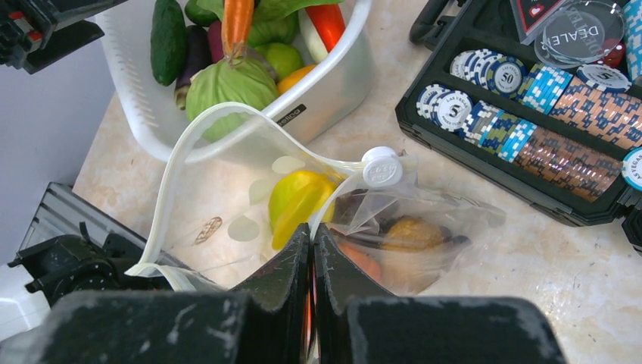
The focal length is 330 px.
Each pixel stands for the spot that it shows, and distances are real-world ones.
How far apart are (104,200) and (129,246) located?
115 mm

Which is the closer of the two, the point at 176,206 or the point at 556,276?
the point at 176,206

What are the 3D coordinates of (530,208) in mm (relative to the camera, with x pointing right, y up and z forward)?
(210, -24, 326)

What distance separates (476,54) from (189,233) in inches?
12.20

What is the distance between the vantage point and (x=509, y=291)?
1.053 feet

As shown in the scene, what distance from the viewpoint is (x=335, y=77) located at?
0.995ft

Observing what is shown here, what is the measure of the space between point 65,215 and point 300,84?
1.826ft

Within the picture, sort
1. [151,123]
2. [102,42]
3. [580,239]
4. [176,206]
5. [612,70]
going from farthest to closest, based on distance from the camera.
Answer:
[102,42]
[151,123]
[580,239]
[612,70]
[176,206]

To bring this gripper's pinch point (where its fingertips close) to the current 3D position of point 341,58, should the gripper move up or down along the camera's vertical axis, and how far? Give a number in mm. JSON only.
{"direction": "up", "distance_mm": 126}

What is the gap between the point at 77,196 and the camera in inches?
23.05

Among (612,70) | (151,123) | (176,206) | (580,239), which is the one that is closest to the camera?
(176,206)

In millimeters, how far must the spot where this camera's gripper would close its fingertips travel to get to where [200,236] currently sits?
127

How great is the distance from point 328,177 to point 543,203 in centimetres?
19.6

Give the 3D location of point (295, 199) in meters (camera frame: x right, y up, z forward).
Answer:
(-0.021, -0.013, 0.274)

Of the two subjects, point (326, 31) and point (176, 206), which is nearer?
point (176, 206)

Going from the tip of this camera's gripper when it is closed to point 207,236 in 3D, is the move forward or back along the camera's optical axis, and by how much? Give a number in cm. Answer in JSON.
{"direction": "forward", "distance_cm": 9.6}

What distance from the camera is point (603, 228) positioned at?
0.992ft

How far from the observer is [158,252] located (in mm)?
212

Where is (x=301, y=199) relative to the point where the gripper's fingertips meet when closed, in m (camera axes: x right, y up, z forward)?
(-0.012, 0.008, 0.123)

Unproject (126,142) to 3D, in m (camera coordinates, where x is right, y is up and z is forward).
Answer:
(-0.338, 0.073, 0.563)

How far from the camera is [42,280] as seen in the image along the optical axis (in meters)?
0.34

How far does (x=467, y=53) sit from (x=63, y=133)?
69.5 cm

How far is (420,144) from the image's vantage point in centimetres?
37.8

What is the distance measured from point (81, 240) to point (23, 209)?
0.32m

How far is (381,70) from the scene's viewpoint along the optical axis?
16.24 inches

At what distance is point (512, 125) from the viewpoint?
0.933 feet

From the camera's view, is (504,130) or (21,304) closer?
(504,130)
